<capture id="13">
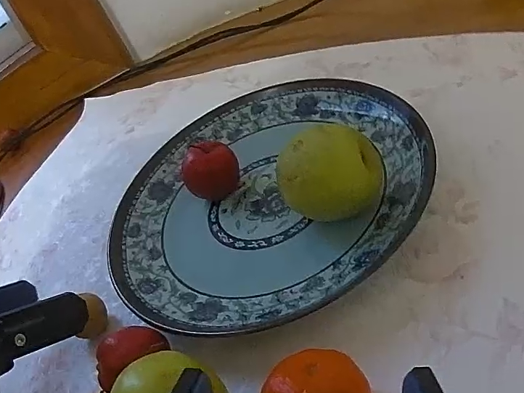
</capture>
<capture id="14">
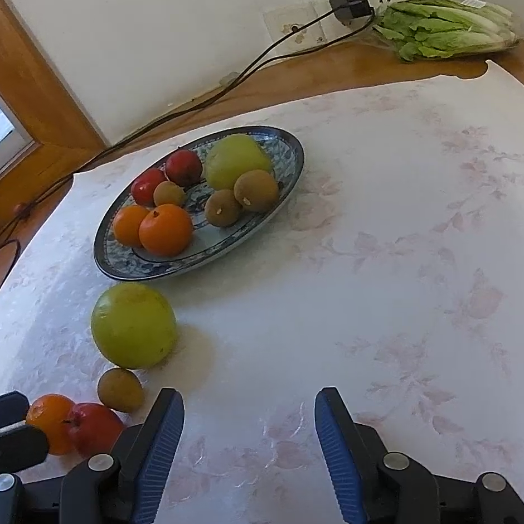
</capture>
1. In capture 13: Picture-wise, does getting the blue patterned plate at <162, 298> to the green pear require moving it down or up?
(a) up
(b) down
a
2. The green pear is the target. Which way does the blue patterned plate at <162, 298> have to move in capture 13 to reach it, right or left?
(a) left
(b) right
b
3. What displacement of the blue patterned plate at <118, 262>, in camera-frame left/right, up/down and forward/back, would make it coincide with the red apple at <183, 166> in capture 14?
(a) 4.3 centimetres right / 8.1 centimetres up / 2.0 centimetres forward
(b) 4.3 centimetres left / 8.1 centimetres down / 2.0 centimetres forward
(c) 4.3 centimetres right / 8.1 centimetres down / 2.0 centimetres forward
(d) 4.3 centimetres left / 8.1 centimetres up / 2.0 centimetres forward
a
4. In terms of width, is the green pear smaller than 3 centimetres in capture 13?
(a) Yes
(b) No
b
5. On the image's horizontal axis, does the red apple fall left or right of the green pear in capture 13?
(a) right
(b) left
b
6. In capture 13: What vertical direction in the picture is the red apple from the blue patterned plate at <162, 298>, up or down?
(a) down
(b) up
b
